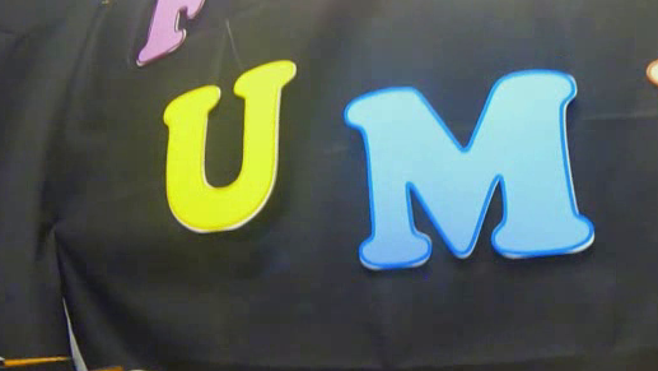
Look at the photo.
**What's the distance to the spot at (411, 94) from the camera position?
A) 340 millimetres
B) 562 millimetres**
B)

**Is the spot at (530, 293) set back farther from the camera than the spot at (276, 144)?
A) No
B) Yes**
A)

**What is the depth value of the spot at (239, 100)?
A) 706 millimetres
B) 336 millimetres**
A)

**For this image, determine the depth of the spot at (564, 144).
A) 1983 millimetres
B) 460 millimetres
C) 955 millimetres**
B)

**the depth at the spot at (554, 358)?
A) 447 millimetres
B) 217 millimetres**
A)

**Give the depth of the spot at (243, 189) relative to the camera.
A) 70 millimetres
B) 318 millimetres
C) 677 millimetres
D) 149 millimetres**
C)

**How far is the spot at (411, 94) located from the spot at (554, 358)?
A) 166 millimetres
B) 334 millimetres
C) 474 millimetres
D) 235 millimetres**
C)

